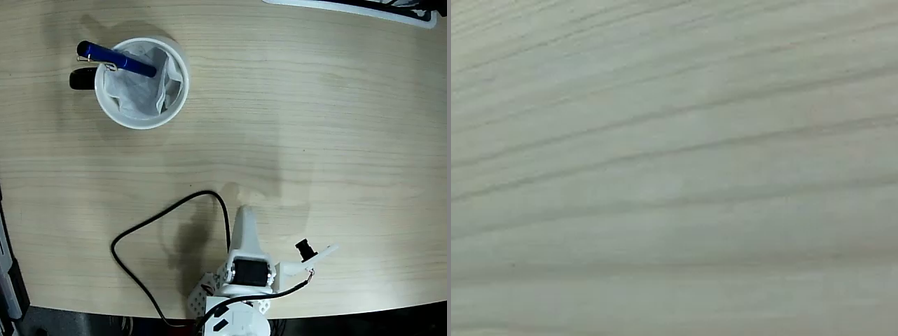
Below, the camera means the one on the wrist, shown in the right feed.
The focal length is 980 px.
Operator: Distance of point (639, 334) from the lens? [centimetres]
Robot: 5.4 cm.
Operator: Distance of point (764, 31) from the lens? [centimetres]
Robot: 6.6 cm.
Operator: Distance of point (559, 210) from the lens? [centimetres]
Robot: 6.5 cm.
